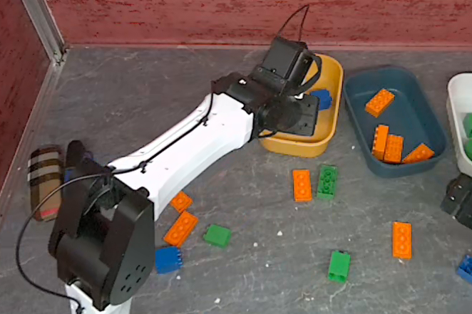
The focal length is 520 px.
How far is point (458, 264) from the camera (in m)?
0.906
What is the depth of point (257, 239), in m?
0.935
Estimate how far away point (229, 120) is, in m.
0.607
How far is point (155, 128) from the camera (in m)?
1.090
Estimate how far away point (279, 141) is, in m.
0.998
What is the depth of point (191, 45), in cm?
127.5
